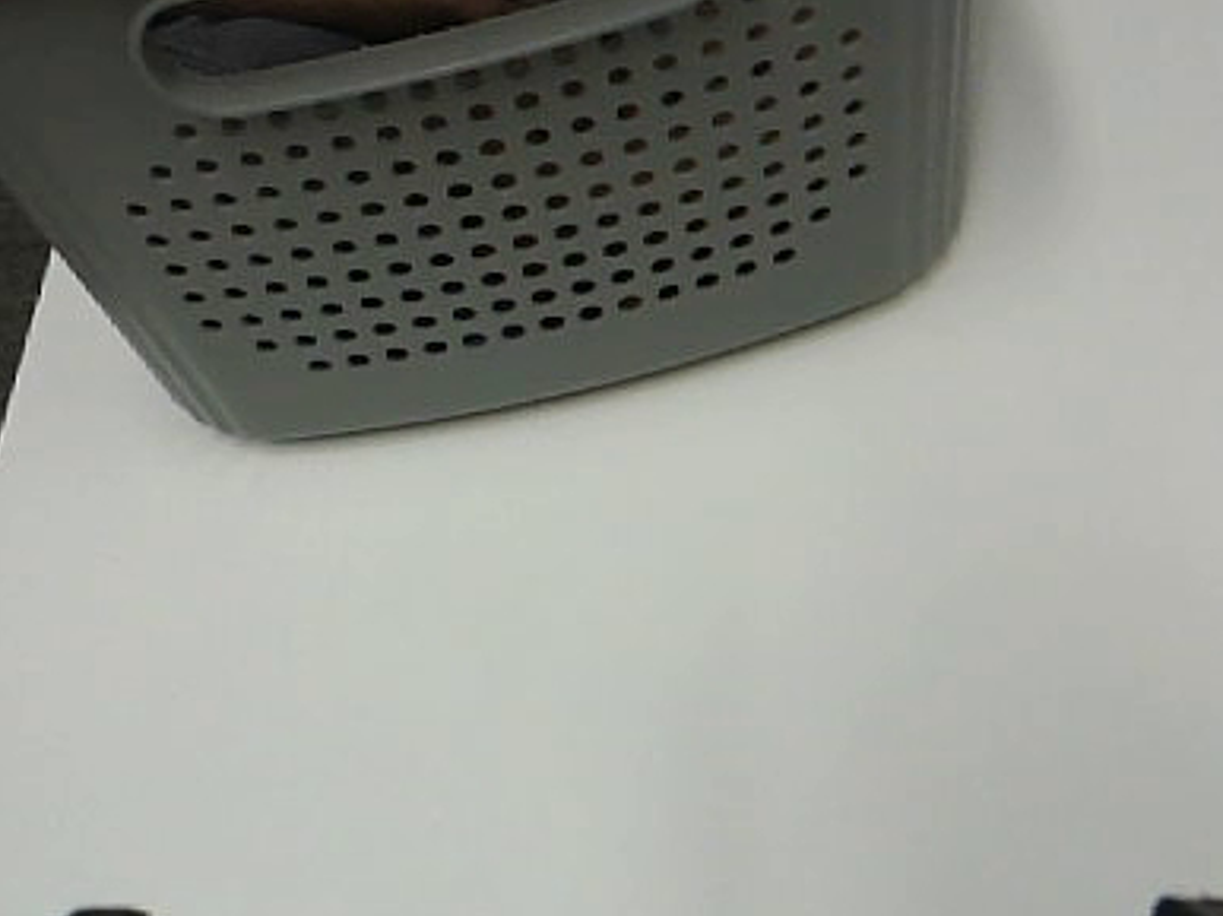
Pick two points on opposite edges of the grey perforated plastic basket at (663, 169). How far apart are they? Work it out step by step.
Actual size: about 21.9 cm
Opposite edges: (39, 222), (962, 76)
Size in the image = sqrt((962 - 39)^2 + (222 - 76)^2) = 934 px
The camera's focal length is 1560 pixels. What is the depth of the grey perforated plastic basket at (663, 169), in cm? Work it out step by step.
Depth = focal length * actual size / size in the image = 1560 * 21.9 / 934 = 36.6 cm
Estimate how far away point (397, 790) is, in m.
0.383
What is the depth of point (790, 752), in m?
0.370
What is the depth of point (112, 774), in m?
0.399
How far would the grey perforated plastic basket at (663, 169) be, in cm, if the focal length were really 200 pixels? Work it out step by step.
Depth = focal length * actual size / size in the image = 200 * 21.9 / 934 = 4.7 cm
